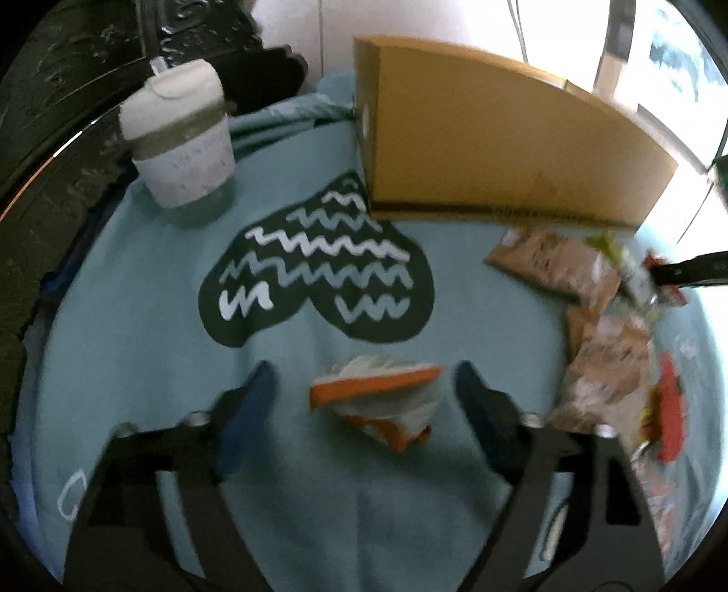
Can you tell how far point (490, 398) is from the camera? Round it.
About 3 inches from the camera.
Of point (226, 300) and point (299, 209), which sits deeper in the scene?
It would be point (299, 209).
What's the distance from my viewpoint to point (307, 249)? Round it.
I'd say 7 inches.
